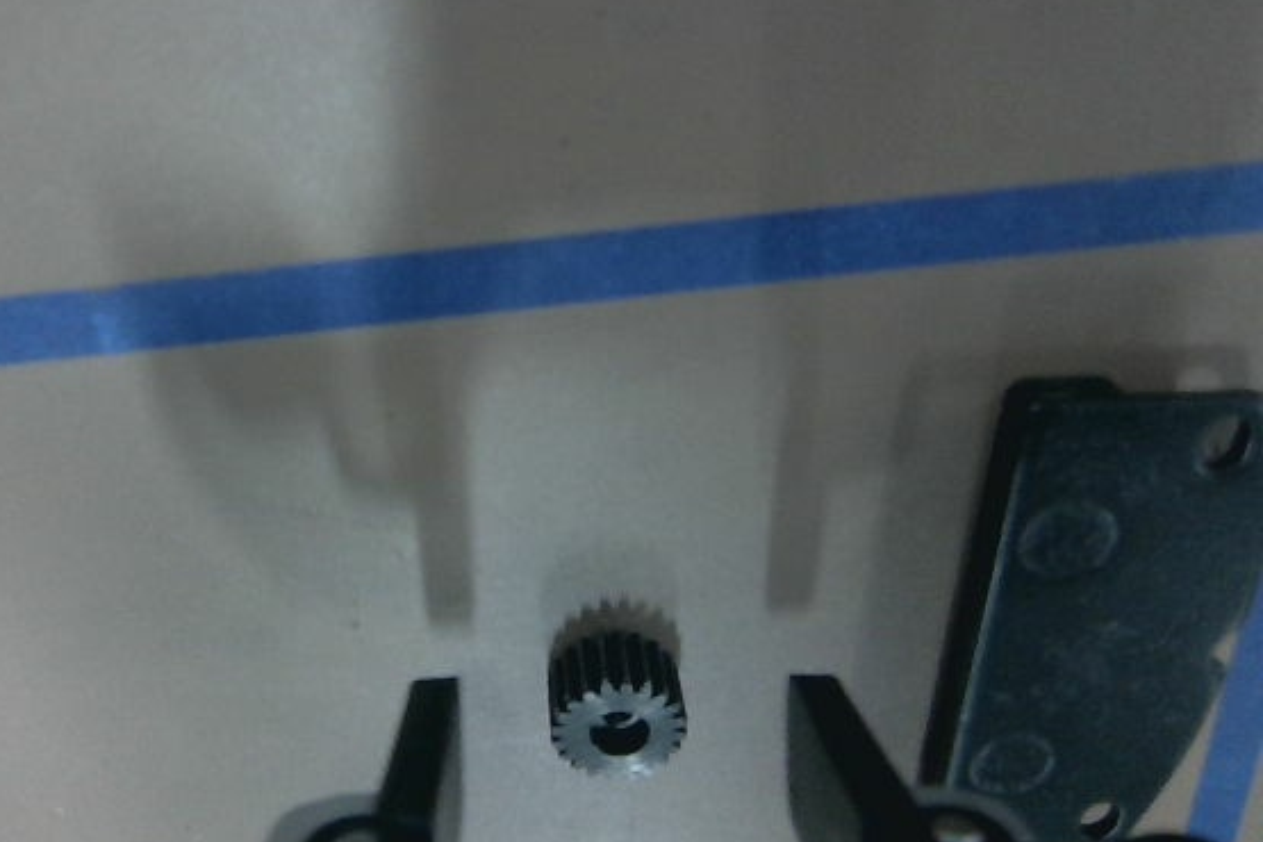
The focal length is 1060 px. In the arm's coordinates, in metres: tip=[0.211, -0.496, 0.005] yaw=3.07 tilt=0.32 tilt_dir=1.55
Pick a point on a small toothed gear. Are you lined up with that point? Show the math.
Small toothed gear: at (615, 699)
Where the gripper would land: (620, 718)
Gap right in the image: about 0.000 m
Gap up in the image: about 0.004 m
Image right, in the arm's axes = (cos(yaw), sin(yaw)) = (cos(3.07), sin(3.07)) = (-0.997, 0.072)
Image up, in the arm's axes = (-sin(yaw), cos(yaw)) = (-0.072, -0.997)
Move = gap right * image right + gap up * image up = 0.000 * (-0.997, 0.072) + 0.004 * (-0.072, -0.997) = (0.000, -0.004) m
Goal = tip + move = (0.211, -0.496) + (0.000, -0.004) = (0.211, -0.500) m
Distance to move = sqrt(0.000^2 + (-0.004)^2) = 0.004 m
Lined up (within 0.02 m)? 0.004 < 0.02, so yes
